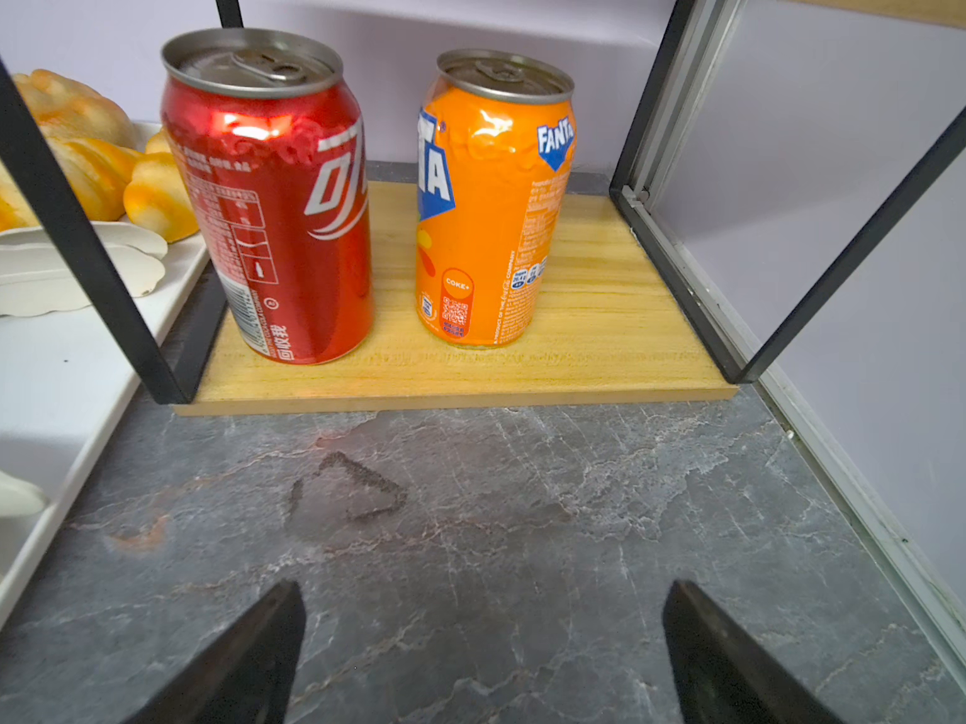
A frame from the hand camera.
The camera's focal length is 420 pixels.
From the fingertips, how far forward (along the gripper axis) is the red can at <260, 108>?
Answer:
8.6 cm
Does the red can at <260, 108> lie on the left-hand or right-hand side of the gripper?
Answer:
left
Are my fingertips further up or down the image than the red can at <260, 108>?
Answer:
down
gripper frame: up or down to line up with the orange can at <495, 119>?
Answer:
up
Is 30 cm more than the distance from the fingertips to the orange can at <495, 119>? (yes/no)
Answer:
yes
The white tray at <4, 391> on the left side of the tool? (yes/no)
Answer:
yes
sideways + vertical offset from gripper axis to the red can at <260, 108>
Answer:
left 6.5 cm / up 9.4 cm
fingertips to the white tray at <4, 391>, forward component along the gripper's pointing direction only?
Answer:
10.2 cm
